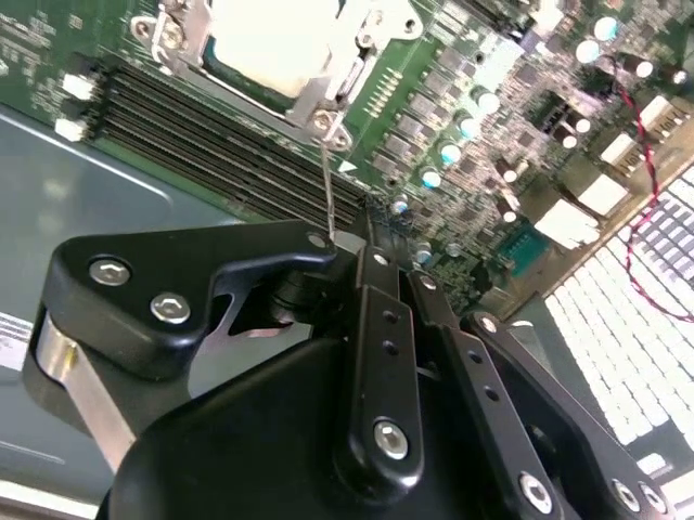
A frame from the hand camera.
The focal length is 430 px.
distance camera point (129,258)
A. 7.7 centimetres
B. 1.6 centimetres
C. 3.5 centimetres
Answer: A
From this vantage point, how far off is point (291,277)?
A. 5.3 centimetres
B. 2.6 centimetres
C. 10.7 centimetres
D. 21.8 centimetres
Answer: C
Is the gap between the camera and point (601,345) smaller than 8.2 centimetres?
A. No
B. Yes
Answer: A
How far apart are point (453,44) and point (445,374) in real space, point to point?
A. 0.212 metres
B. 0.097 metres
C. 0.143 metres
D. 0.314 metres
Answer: C
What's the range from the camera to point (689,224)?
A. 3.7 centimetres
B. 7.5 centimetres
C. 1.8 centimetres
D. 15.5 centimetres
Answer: D
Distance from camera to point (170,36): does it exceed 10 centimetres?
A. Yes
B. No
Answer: A
